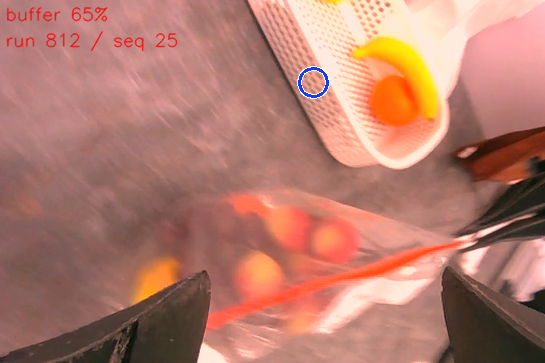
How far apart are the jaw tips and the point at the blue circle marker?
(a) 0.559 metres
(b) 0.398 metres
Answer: (b)
